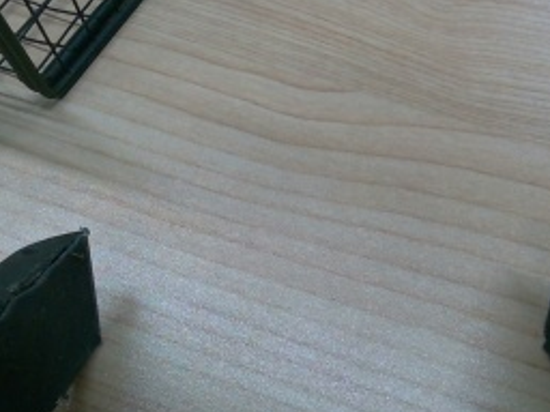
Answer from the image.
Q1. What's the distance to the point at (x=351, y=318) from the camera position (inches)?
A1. About 3.8 inches

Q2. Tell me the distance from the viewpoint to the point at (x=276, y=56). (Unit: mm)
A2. About 131 millimetres

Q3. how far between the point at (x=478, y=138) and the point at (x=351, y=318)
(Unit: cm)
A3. About 5.8 centimetres

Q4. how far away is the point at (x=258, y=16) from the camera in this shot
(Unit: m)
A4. About 0.139 metres

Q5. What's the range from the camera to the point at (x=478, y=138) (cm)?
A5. About 11.8 centimetres

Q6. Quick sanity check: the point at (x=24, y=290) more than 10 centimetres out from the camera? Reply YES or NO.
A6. NO

